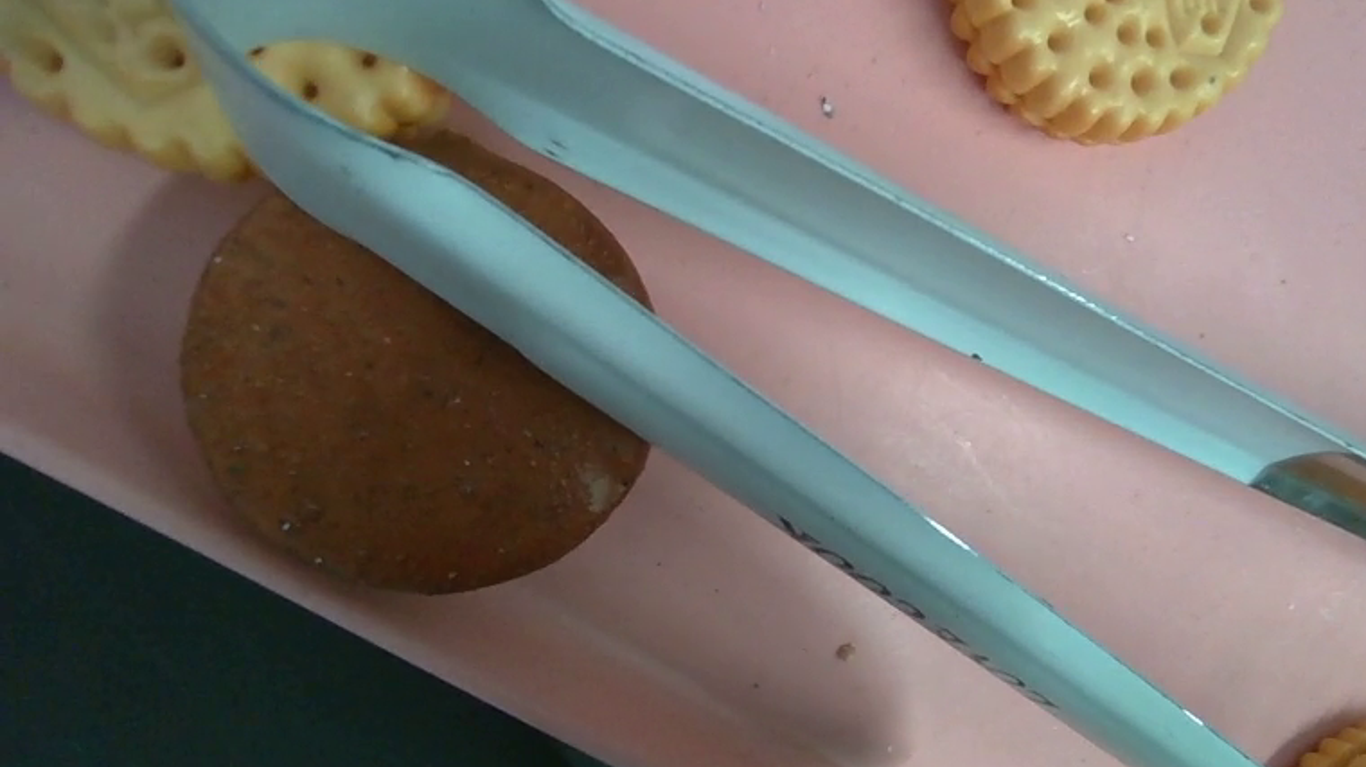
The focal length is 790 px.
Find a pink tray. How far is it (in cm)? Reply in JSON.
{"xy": [1298, 232], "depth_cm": 11.8}
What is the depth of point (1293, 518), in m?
0.130
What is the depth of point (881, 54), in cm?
9.5
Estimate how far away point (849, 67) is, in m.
0.094
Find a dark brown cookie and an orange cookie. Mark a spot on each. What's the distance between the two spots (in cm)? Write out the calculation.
Dark brown cookie: at (410, 458), depth ~ 7.4 cm
Orange cookie: at (1113, 45), depth ~ 9.2 cm
Offset across the image ~ 8.9 cm
Depth offset = 9.2 - 7.4 = 1.8 cm
Distance = sqrt(offset across the image**2 + depth offset**2) = sqrt(8.9**2 + 1.8**2) = 9.1 cm
